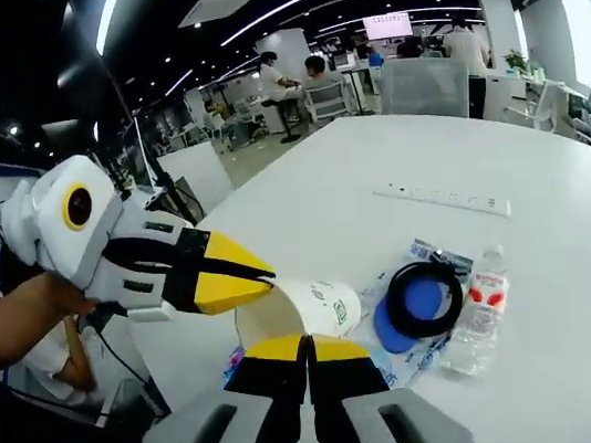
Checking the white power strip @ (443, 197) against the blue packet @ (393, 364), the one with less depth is the blue packet.
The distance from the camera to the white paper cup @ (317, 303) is 14.1cm.
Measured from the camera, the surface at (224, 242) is 15.2cm away.
